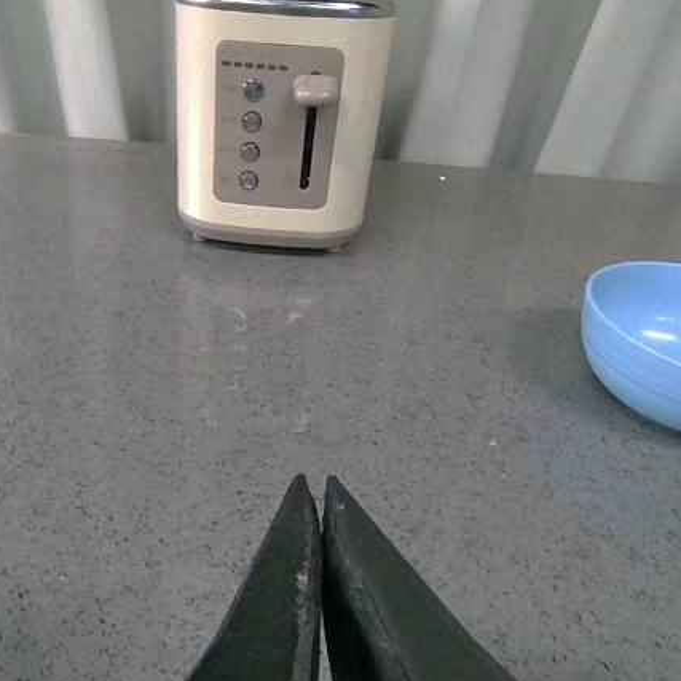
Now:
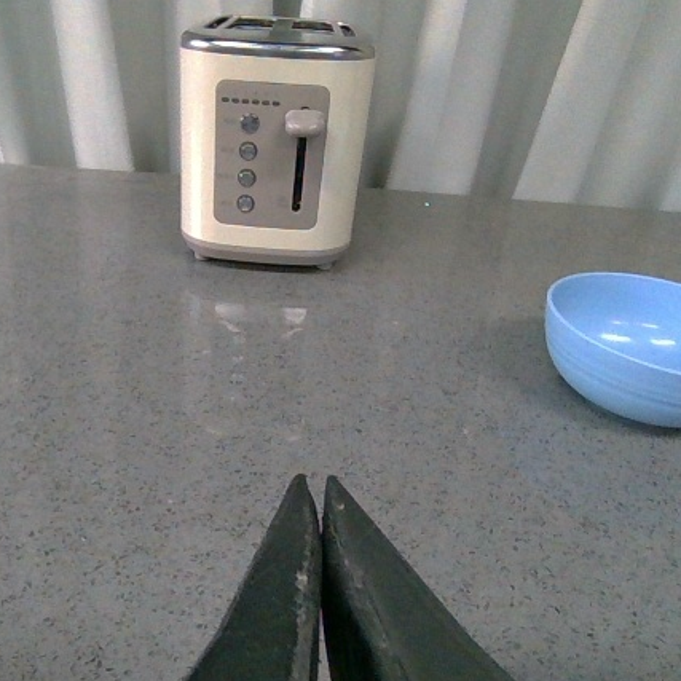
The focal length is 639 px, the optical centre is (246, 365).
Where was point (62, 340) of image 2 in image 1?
[46, 334]
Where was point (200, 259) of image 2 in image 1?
[198, 240]
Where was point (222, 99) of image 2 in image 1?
[223, 63]
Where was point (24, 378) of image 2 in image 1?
[2, 380]
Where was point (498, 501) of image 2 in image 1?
[533, 529]
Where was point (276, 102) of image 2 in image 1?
[284, 67]
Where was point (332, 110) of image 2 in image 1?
[346, 76]
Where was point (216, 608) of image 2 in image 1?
hidden
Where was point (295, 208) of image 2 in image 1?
[303, 185]
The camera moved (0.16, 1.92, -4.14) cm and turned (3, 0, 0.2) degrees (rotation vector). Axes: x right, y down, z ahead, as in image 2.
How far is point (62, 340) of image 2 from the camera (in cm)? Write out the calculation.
Same point in image 1: (46, 334)
Lens distortion: small
Corrected for the turn = (46, 334) rotated by (-3, 0, -0.2) degrees = (46, 368)
Disparity in y = 368 - 340 = 28 px
Pixels from centre = 368 - 365 = 3 px
Depth = (focal length * move down - pixels from centre * move ahead) / disparity = (639 * 1.92 - 3 * (-4.14)) / 28 = (1226.88 - (-12.42)) / 28 = 1239.3 / 28 = 44.3 cm
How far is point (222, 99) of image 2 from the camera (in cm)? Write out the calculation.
Same point in image 1: (223, 63)
Lens distortion: small
Corrected for the turn = (223, 63) rotated by (-3, 0, -0.2) degrees = (223, 103)
Disparity in y = 103 - 99 = 4 px, too small to triangulate
Estimated depth ≈ 47.2 cm
